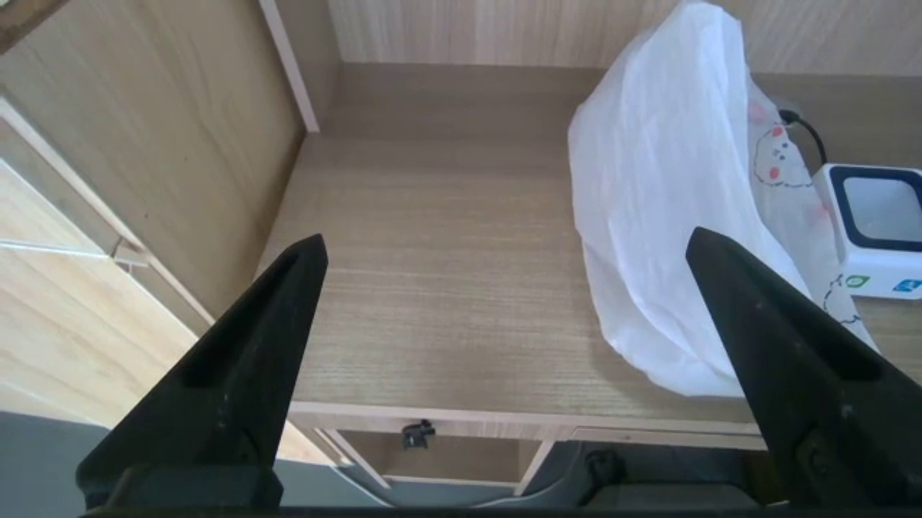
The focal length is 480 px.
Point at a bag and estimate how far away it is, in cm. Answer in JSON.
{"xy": [686, 163], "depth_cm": 32.7}
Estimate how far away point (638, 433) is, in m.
0.395
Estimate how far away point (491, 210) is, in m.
0.488
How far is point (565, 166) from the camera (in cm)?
52.4
